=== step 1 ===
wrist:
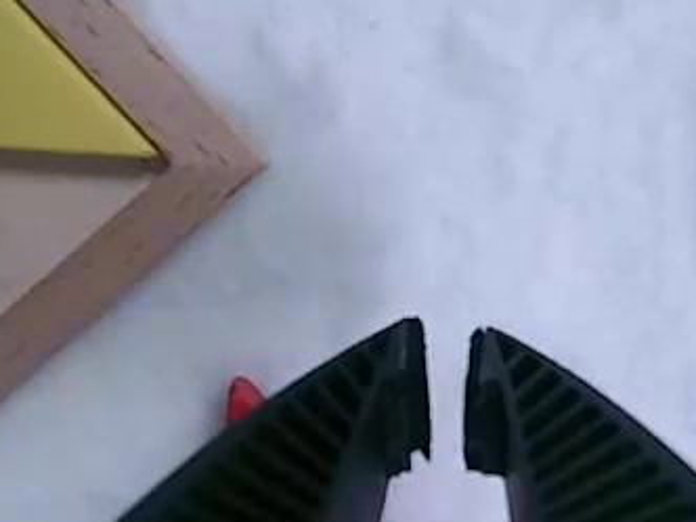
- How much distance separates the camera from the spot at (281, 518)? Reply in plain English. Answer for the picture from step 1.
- The depth is 0.096m.
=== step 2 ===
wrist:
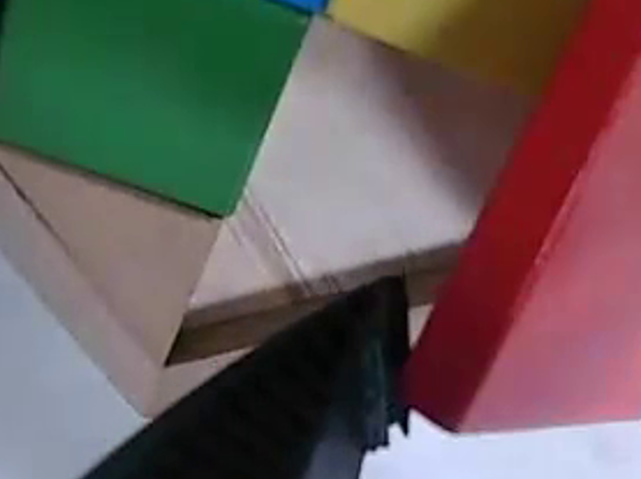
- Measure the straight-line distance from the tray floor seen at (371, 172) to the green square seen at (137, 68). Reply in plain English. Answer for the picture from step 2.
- It comes to 0.036m.
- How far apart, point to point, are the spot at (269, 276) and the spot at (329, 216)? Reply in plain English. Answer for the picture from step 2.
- About 0.016m apart.
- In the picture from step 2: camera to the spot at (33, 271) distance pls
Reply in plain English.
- About 0.156m.
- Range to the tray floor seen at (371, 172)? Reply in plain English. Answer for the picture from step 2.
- It's about 0.146m away.
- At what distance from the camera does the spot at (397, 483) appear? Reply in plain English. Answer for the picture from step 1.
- Its depth is about 0.158m.
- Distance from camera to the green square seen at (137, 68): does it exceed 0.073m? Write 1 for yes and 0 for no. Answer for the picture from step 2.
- 1
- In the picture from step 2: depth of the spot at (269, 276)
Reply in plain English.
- Somewhere near 0.162m.
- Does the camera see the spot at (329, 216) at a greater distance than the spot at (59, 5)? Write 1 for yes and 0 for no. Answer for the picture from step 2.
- 1
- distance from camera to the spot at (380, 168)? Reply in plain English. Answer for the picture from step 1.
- 0.148m.
